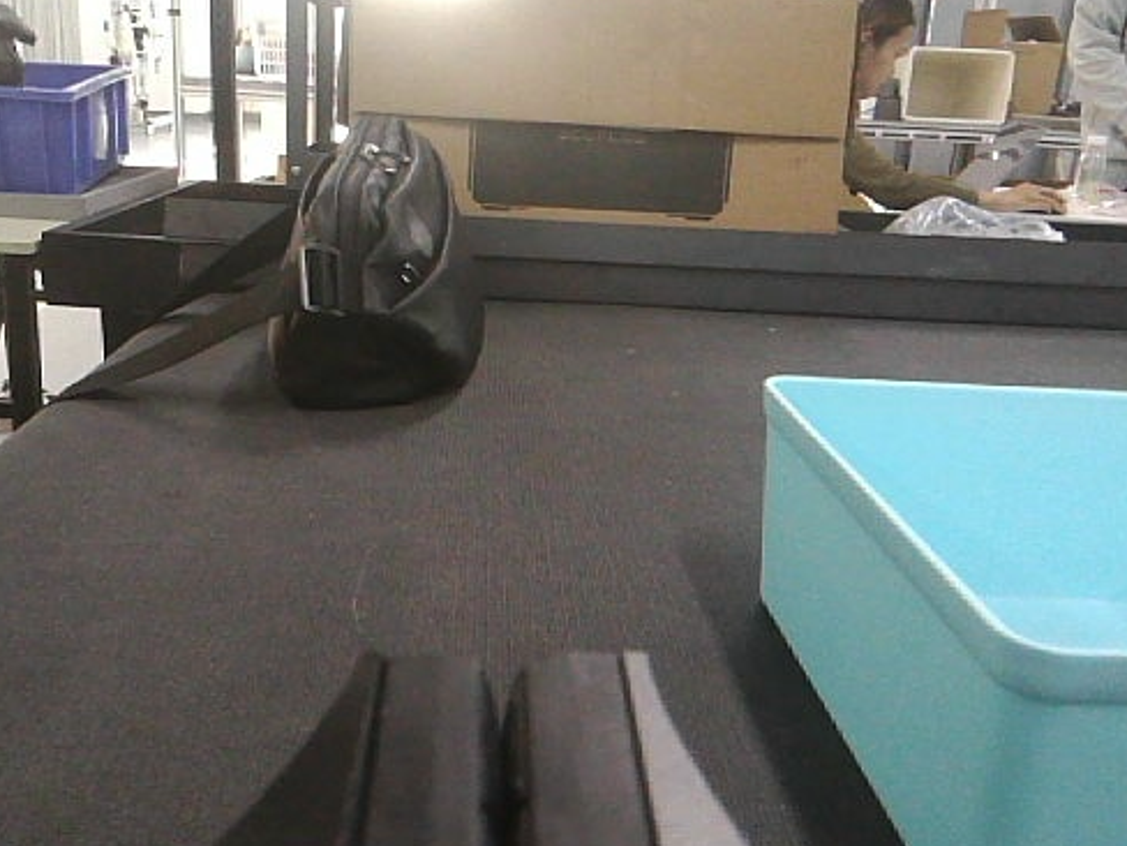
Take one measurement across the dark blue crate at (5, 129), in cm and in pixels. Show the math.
Physical size ≈ 14.8 cm
Edges: (4, 193), (6, 89)
Size in pixels = sqrt((6 - 4)^2 + (193 - 89)^2) = 104 px
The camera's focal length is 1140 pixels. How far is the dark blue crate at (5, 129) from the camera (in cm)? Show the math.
Distance = focal length * physical size / size in pixels = 1140 * 14.8 / 104 = 162.2 cm
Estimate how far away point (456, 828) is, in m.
0.083
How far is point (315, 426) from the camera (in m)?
0.727
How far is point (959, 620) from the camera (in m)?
0.303
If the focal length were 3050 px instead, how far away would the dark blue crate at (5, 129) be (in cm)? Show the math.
Distance = focal length * physical size / size in pixels = 3050 * 14.8 / 104 = 434.0 cm
